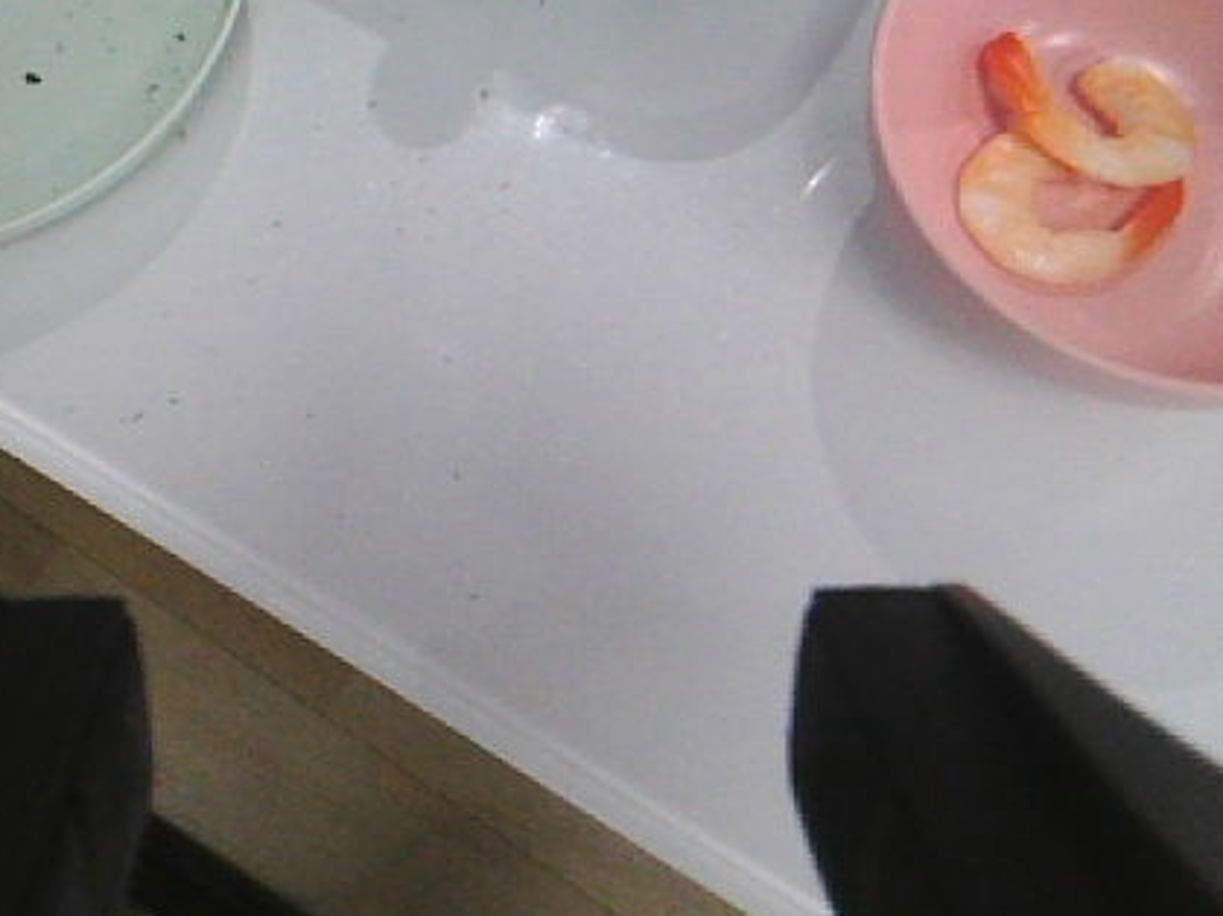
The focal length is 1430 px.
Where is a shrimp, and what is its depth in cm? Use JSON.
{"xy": [1151, 141], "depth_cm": 35.3}
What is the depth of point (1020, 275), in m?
0.353
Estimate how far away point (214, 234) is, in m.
0.373
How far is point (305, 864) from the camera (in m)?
1.059
